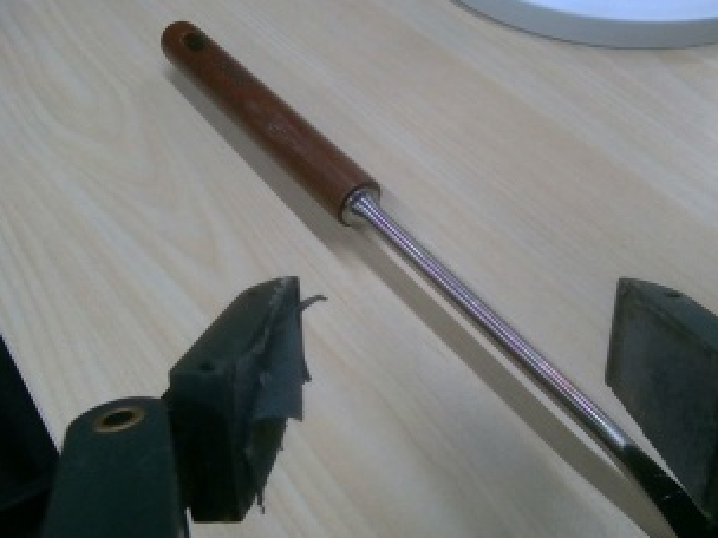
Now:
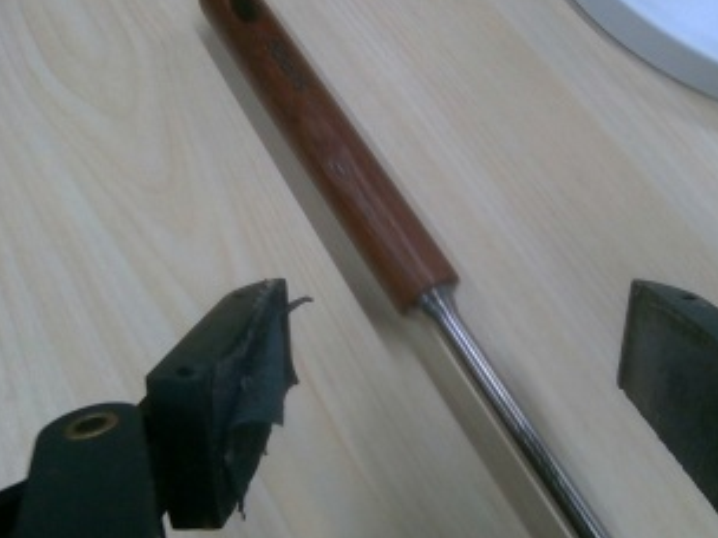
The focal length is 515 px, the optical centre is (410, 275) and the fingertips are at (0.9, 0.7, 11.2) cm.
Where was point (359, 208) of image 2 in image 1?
[295, 150]
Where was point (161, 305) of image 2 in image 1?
[177, 279]
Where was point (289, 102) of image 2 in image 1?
[234, 95]
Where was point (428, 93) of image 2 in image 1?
[348, 81]
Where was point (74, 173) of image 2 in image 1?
[81, 184]
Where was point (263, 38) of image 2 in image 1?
[210, 58]
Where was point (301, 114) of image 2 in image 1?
[244, 100]
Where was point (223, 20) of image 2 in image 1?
[180, 55]
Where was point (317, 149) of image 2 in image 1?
[259, 120]
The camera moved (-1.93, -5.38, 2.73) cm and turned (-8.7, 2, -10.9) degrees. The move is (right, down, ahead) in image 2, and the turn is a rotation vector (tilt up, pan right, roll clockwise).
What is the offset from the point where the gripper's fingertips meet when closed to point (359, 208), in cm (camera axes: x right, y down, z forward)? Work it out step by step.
Match in image 1: (295, 150)
Lens distortion: small
Corrected for the turn = (295, 150) rotated by (8.7, -2, 10.9) degrees = (304, 39)
Disparity in y = 39 − 208 = -169 px
Pixels from centre = 39 − 275 = -236 px
Depth = (focal length × move down − pixels from centre × move ahead) / disparity = (515 × (-5.38) − (-236) × 2.73) / (-169) = (-2770.7 − (-644.28)) / (-169) = -2126.42 / (-169) = 12.6 cm
Right of the camera = (x − centre x) × depth / focal length = (359 − 410) × 12.6 / 515 = -1.2 cm
Down from the camera = (y − centre y) × depth / focal length = (208 − 275) × 12.6 / 515 = -1.6 cm
Offset = (right, down, depth) − fingertips = (-1.2, -1.6, 12.6) − (0.9, 0.7, 11.2) = (-2.1, -2.3, 1.4) cm
Between the fingers? no
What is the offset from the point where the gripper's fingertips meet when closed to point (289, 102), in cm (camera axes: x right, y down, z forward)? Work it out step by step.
Match in image 1: (234, 95)
Lens distortion: small
Corrected for the turn = (234, 95) rotated by (8.7, -2, 10.9) degrees = (248, -36)
Disparity in y = -36 − 102 = -138 px
Pixels from centre = -36 − 275 = -311 px
Depth = (focal length × move down − pixels from centre × move ahead) / disparity = (515 × (-5.38) − (-311) × 2.73) / (-138) = (-2770.7 − (-849.03)) / (-138) = -1921.67 / (-138) = 13.9 cm
Right of the camera = (x − centre x) × depth / focal length = (289 − 410) × 13.9 / 515 = -3.3 cm
Down from the camera = (y − centre y) × depth / focal length = (102 − 275) × 13.9 / 515 = -4.7 cm
Offset = (right, down, depth) − fingertips = (-3.3, -4.7, 13.9) − (0.9, 0.7, 11.2) = (-4.2, -5.4, 2.7) cm
Between the fingers? no
